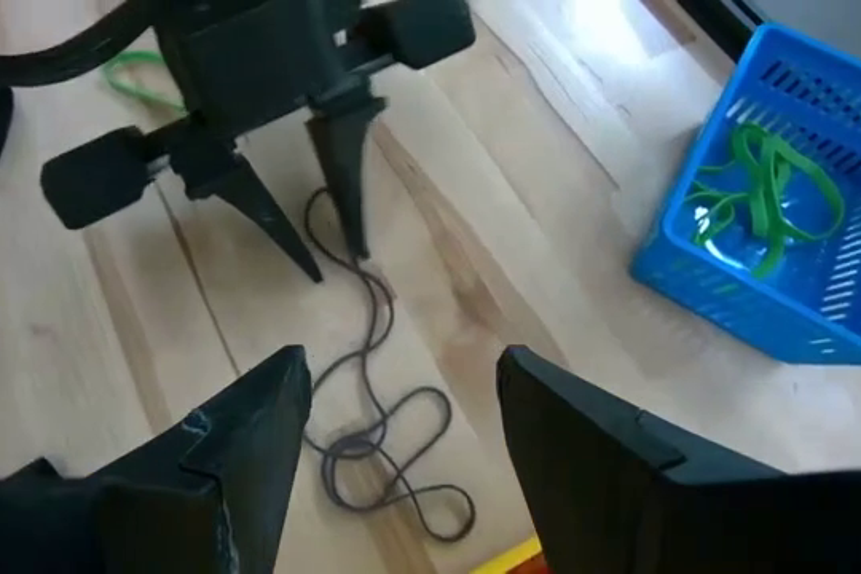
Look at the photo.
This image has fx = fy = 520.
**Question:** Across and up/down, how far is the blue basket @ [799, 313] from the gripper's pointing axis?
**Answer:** Right: 16.5 centimetres and down: 2.9 centimetres

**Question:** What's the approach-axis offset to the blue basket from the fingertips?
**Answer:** 9.3 centimetres

